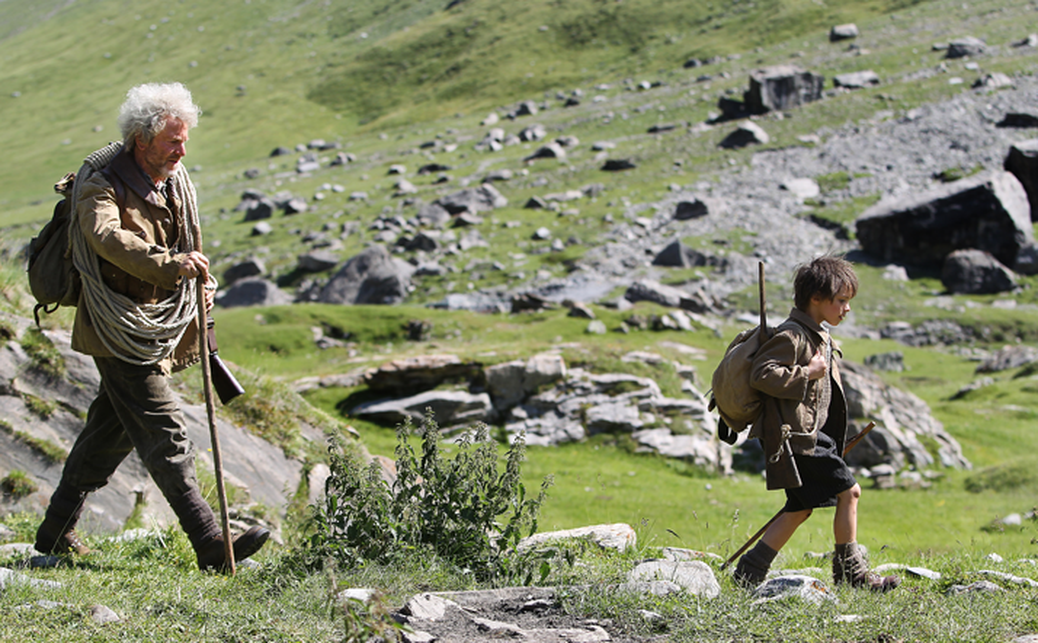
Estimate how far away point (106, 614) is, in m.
4.80
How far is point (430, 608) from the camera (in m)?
4.98
